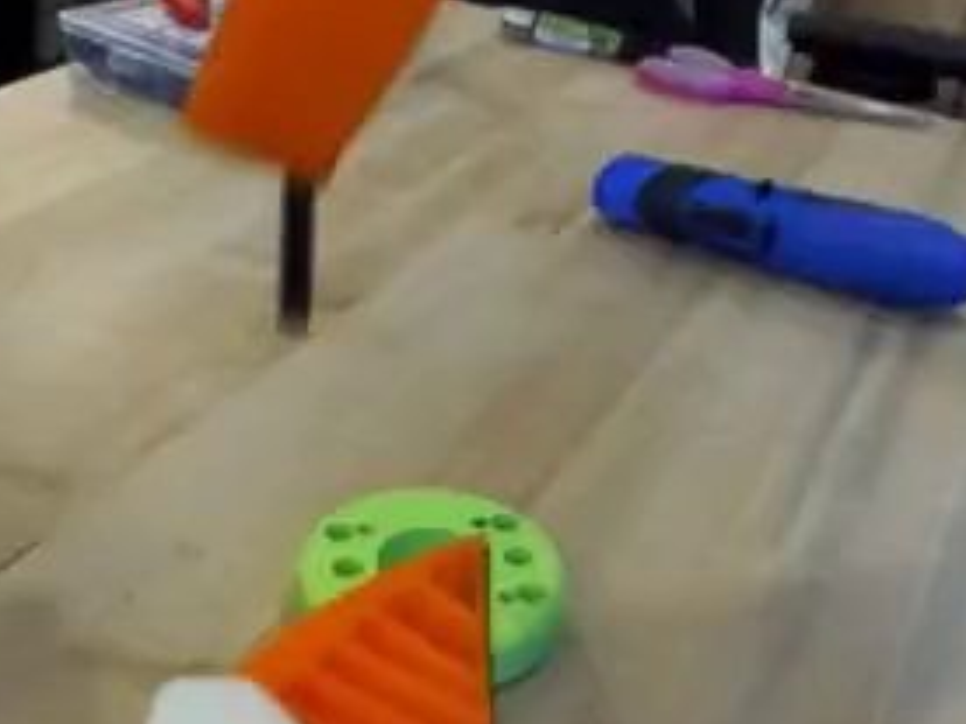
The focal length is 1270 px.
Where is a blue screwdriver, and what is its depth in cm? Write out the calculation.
Location: (880, 253)
Endpoints: (794, 276), (813, 194)
Apparent size = √((813 − 794)² + (276 − 194)²) = 84 px
True size ≈ 4.2 cm
Depth = focal length × true size ÷ apparent size = 1270 × 4.2 ÷ 84 = 63.5 cm
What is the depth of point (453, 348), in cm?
57.3
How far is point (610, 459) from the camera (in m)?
0.52
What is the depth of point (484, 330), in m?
0.59
